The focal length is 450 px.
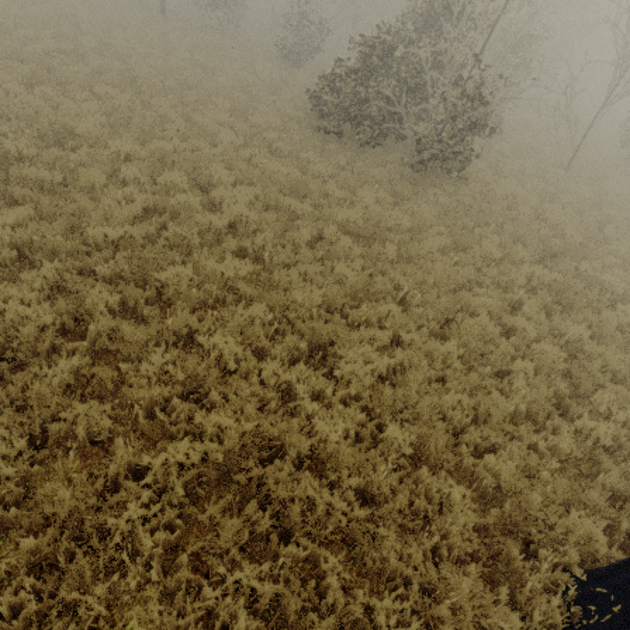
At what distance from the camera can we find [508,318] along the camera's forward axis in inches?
338

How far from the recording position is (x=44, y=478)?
478cm

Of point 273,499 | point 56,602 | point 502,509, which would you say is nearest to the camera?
point 56,602

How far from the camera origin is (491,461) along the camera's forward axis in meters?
5.87

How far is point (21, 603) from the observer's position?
3.87 meters

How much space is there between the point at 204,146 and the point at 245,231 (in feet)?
10.9

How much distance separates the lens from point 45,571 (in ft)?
13.8

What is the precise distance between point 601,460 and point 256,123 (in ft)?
42.1

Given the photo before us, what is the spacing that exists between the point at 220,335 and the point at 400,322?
3072 mm

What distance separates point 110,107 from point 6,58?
4820 millimetres

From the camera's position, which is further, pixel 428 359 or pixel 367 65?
pixel 367 65

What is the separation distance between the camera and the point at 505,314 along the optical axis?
28.1 ft

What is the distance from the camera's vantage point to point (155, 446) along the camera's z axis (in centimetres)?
531

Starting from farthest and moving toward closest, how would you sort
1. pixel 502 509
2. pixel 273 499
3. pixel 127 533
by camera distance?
1. pixel 502 509
2. pixel 273 499
3. pixel 127 533

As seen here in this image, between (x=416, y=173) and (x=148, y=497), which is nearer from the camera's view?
(x=148, y=497)

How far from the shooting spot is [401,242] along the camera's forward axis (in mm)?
10286

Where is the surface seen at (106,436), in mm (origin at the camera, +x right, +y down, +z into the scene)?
(-2241, 1283, 5050)

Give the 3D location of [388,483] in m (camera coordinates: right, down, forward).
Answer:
(0.84, 1.87, 5.24)

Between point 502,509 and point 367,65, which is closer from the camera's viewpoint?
point 502,509

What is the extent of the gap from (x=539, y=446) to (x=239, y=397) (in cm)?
421

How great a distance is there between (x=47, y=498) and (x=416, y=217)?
30.3 feet

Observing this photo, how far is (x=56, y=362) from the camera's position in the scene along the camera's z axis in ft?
16.7

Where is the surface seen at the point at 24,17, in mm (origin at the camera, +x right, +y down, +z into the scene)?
(-11306, -11651, 17025)
